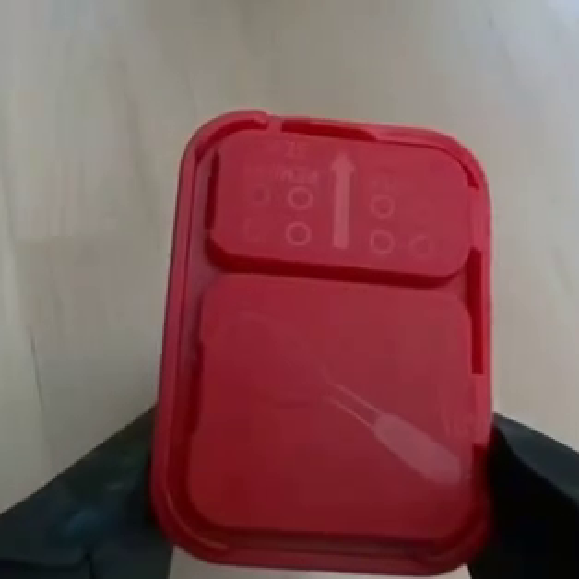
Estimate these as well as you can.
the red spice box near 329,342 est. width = 45 mm
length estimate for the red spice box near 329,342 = 63 mm
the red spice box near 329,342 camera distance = 80 mm
